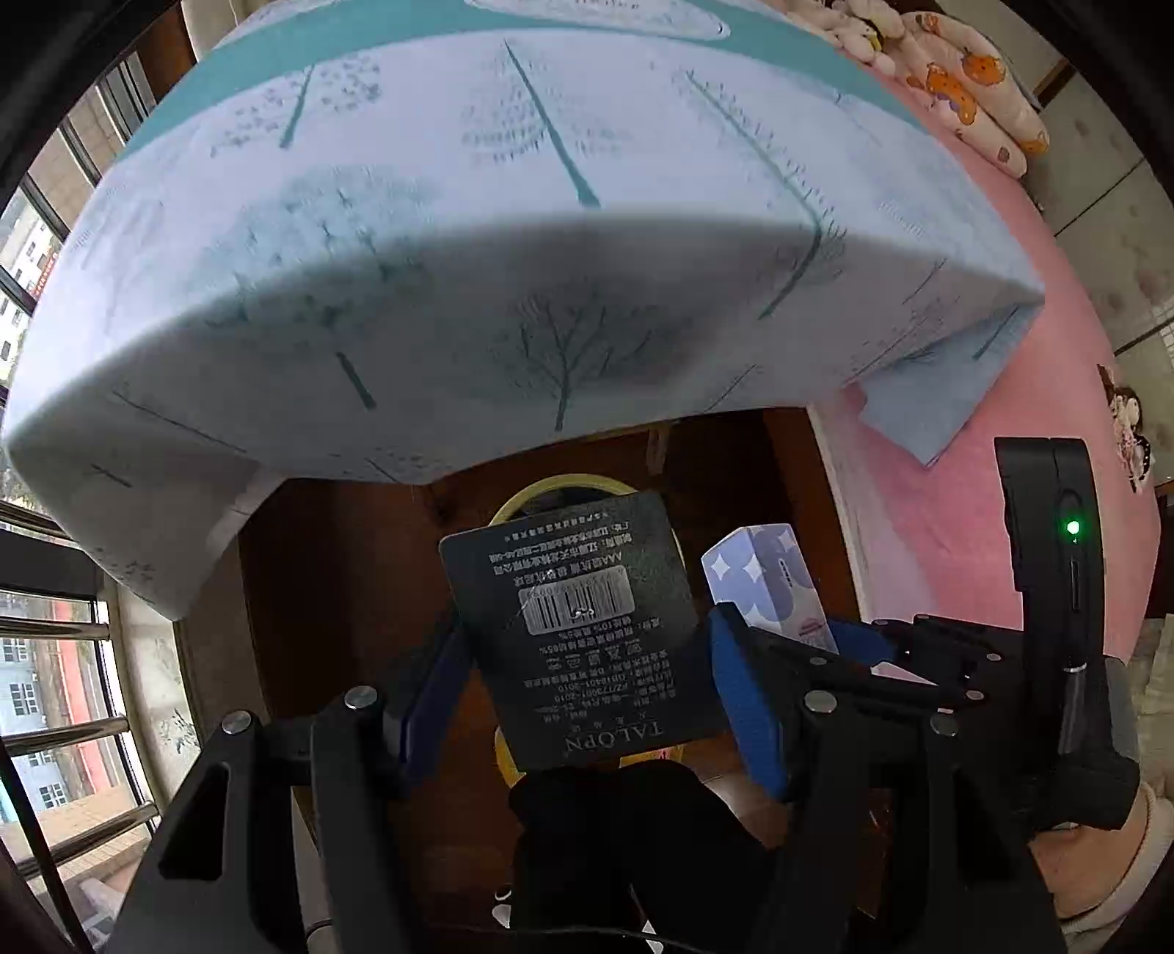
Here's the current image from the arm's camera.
Prompt: Could you tell me the width of the black card?
Response: about 5.5 centimeters

